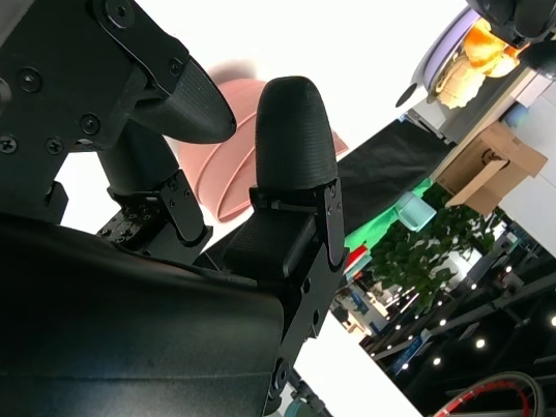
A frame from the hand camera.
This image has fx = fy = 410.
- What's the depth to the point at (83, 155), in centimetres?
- 29.0 cm
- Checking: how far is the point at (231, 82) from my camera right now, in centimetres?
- 34.4 cm
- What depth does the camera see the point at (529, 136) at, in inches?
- 82.3 in
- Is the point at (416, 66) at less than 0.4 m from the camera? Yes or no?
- no
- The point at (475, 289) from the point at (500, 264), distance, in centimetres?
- 42.4 cm
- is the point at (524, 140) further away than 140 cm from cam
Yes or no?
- yes
